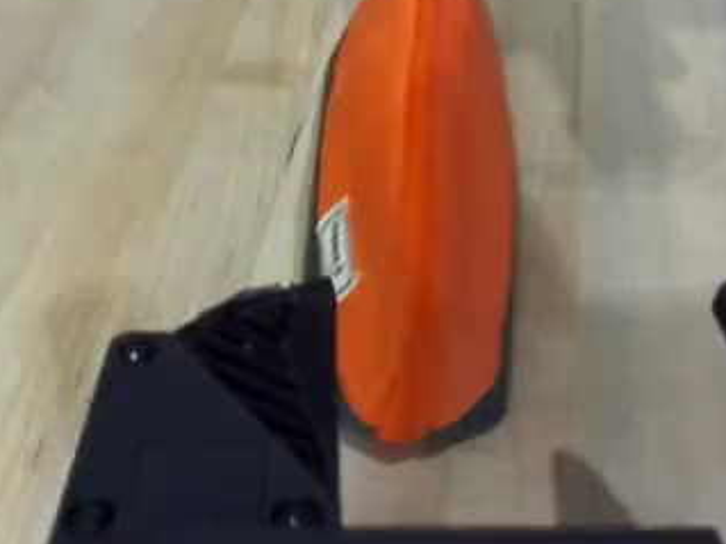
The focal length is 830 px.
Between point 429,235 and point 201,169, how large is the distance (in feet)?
0.500

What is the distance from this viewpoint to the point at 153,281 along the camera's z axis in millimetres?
339

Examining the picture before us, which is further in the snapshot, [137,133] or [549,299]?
[137,133]

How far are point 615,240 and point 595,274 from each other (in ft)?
0.076

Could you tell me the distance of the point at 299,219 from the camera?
364mm

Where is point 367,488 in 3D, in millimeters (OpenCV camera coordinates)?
(2, 77, 301)

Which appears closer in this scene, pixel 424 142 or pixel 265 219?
pixel 424 142

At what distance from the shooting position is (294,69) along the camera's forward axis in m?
0.415

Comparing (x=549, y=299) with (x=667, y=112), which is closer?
(x=549, y=299)

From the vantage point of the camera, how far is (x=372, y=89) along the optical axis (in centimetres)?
28.9

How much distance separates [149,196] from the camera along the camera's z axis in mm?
362

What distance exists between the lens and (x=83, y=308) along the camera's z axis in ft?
1.080

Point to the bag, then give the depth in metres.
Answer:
[417, 208], 0.261 metres

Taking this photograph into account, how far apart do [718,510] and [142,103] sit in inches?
11.85

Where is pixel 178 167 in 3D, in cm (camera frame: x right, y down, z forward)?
(-8.4, -4.8, 37.3)

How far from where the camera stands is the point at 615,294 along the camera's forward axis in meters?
0.360

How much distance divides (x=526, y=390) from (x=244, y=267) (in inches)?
4.93

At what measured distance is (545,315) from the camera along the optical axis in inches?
13.80
